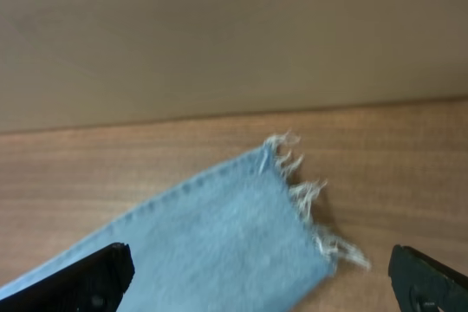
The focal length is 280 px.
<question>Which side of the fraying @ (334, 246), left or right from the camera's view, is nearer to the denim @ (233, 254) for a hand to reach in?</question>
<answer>left</answer>
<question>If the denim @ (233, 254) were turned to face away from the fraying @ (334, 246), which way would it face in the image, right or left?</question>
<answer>left</answer>
